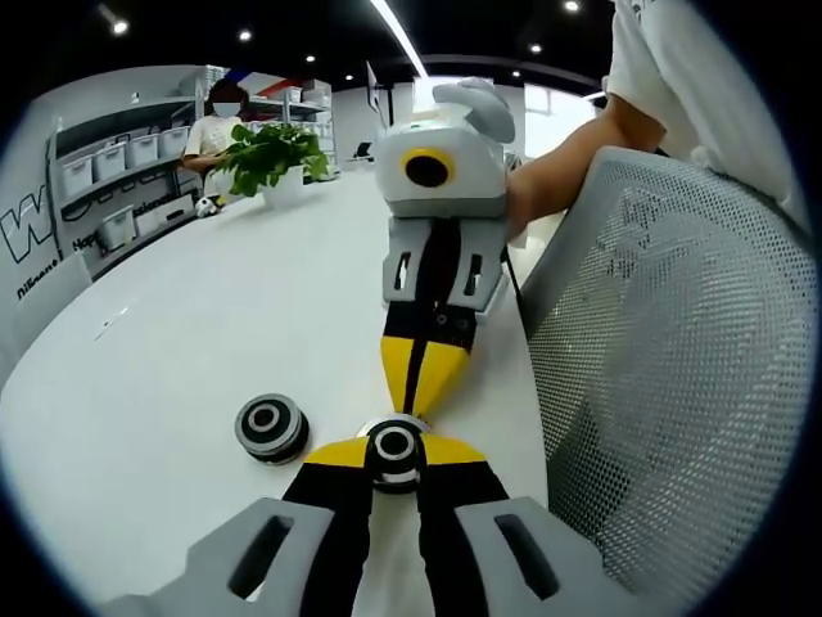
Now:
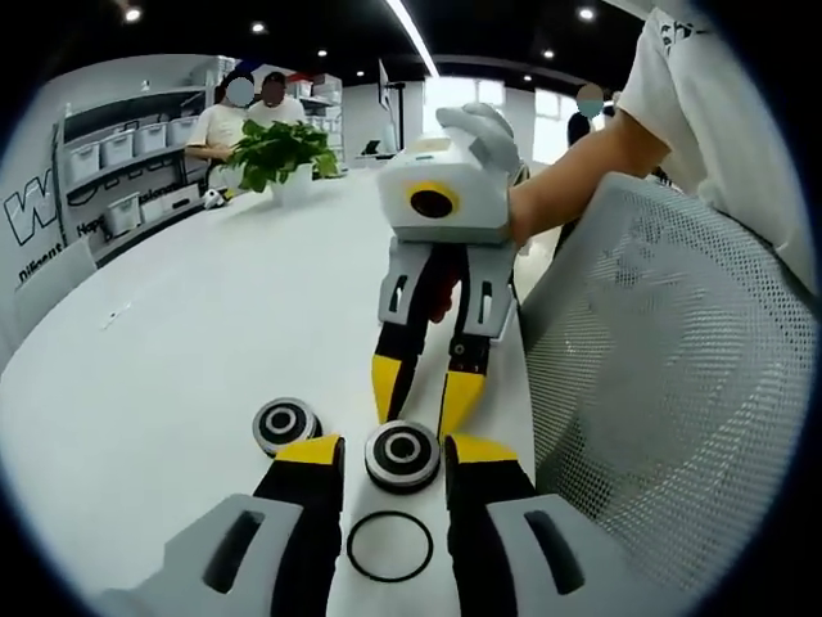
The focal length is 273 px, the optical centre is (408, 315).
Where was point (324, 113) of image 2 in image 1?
[314, 119]
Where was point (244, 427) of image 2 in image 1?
[229, 427]
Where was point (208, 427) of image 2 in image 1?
[194, 428]
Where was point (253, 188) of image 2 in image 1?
[244, 193]
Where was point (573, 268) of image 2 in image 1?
[572, 246]
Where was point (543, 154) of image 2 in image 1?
[535, 150]
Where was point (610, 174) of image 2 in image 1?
[603, 148]
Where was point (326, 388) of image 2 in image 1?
[315, 383]
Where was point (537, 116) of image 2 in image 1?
[527, 111]
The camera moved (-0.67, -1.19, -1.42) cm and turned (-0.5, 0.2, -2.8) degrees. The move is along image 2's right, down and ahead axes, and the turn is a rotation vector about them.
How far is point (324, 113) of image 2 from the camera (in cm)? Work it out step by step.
Same point in image 1: (314, 119)
Lens distortion: too large to triangulate
Depth ≈ 330.7 cm
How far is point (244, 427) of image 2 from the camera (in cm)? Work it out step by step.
Same point in image 1: (229, 427)
Lens distortion: too large to triangulate
Depth ≈ 15.7 cm
